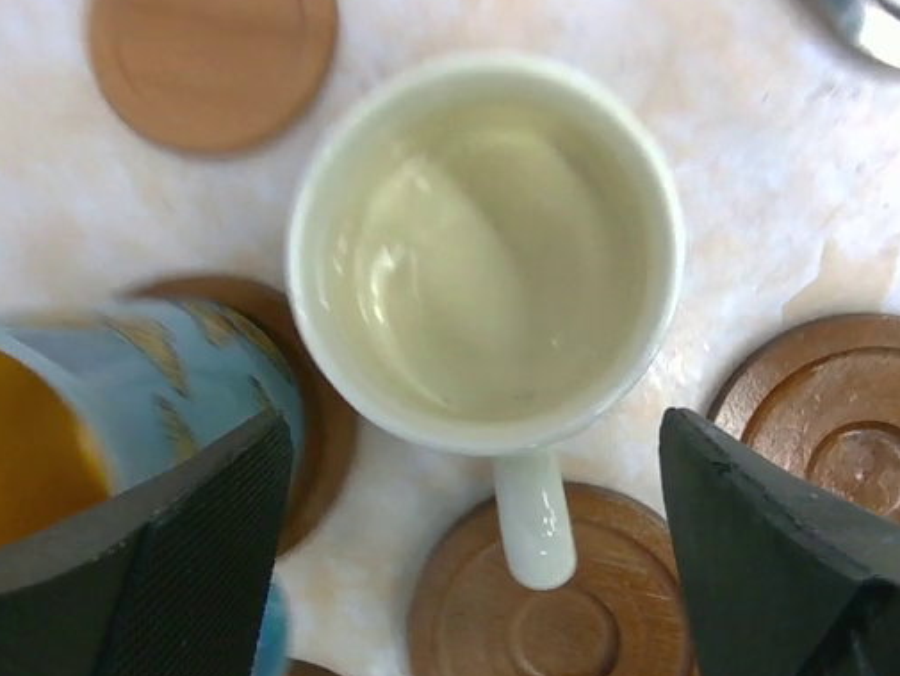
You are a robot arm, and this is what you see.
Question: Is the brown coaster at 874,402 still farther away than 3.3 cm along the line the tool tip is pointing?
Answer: Yes

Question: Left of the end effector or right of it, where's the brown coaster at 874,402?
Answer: Right

